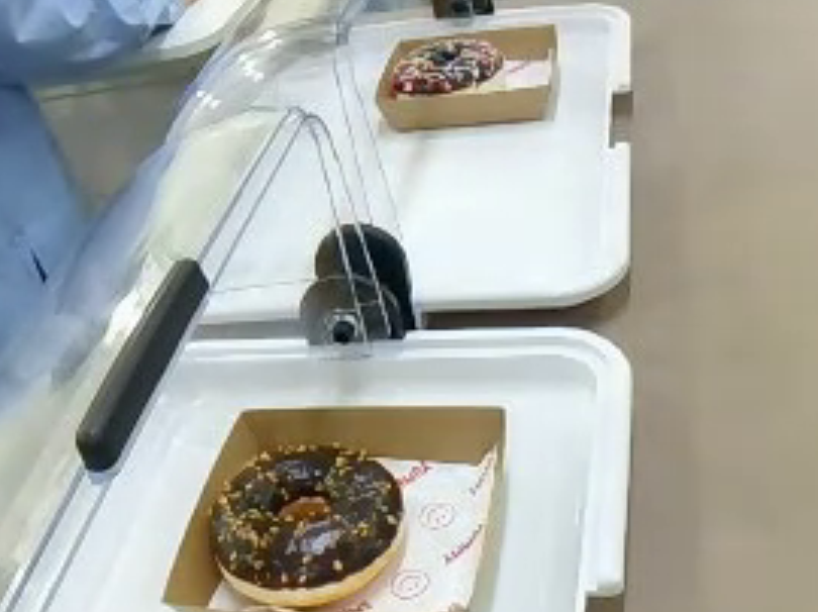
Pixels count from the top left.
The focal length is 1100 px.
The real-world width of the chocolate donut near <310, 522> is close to 0.089 metres.
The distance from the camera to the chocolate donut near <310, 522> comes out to 0.512 metres.
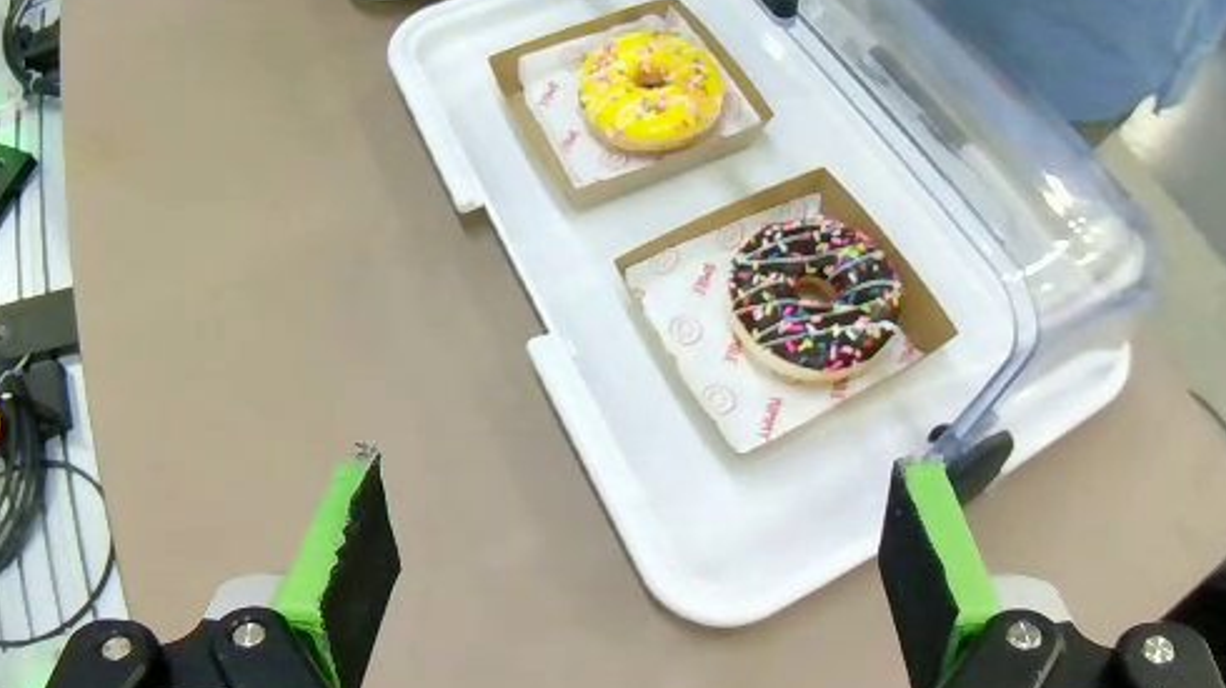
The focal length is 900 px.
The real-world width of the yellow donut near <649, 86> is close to 0.089 metres.
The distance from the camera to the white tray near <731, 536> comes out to 0.420 metres.
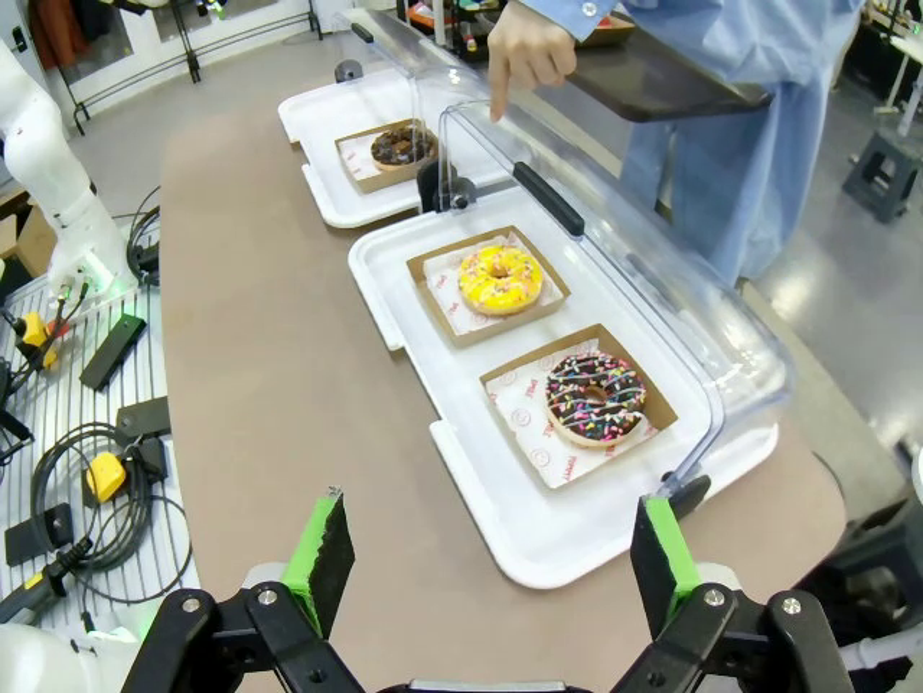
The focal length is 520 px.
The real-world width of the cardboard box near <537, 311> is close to 0.145 metres.
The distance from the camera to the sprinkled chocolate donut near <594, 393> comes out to 0.459 metres.
